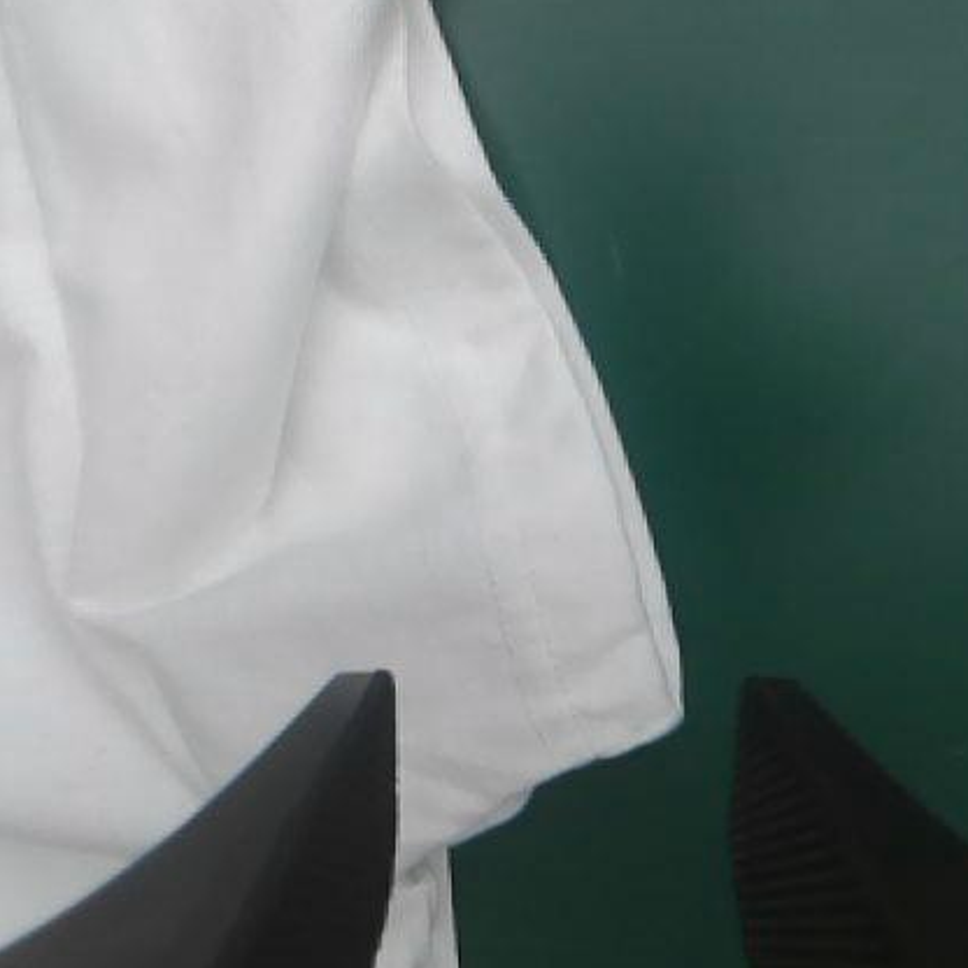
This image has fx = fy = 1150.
Operator: Would moving the gripper 10 centimeters in its pointing direction leave it still before the sleeve hem seen at (578, 554)? Answer yes or no.
Robot: No
